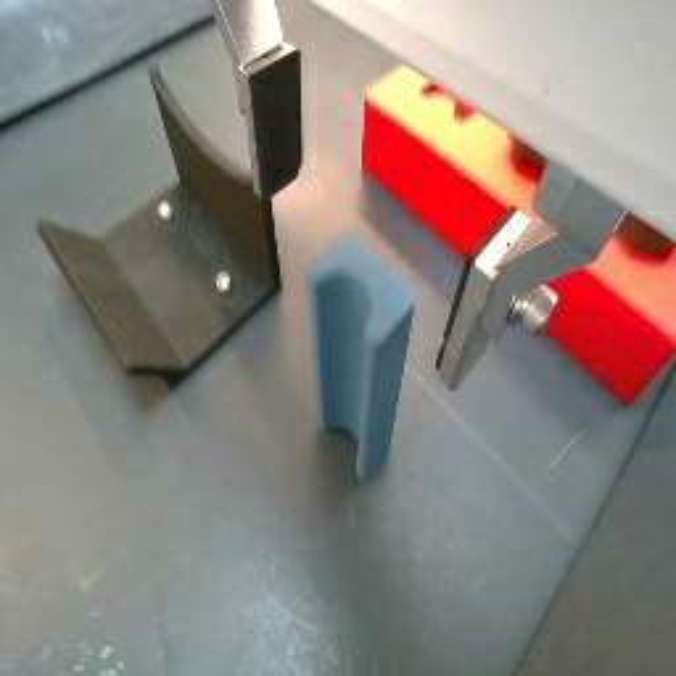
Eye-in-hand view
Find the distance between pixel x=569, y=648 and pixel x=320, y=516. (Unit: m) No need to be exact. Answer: Around 0.12 m
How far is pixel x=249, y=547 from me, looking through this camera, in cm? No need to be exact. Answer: Around 21 cm
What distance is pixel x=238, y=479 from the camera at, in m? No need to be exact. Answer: Around 0.23 m
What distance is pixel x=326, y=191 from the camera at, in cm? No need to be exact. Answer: Around 33 cm
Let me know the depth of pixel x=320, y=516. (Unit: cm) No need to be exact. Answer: Around 22 cm
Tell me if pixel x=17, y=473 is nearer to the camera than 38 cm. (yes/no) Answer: Yes
